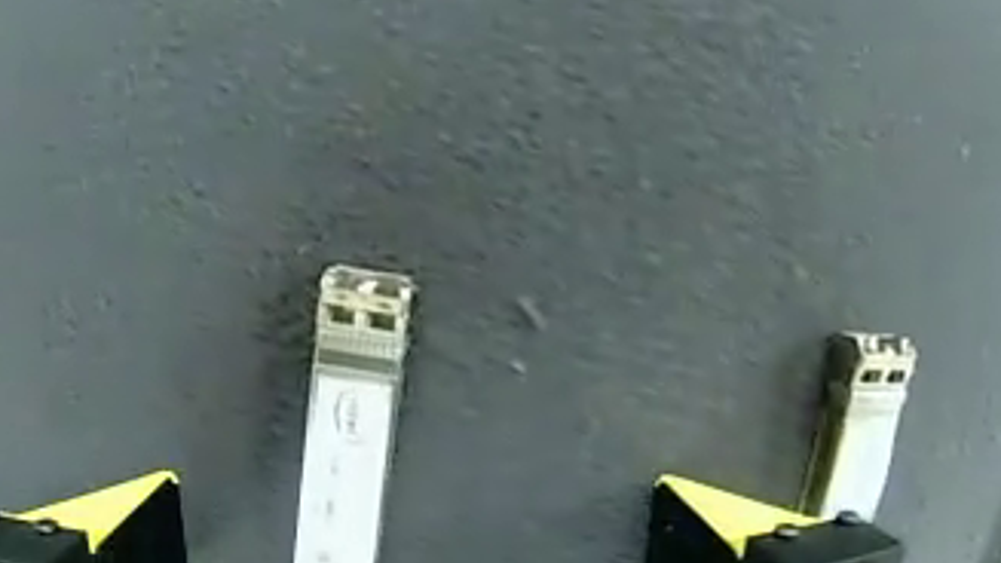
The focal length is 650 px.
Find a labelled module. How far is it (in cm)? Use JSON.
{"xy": [359, 304], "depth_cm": 9.6}
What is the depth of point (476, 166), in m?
0.10
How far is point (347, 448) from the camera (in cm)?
9.8
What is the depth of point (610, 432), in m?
0.10
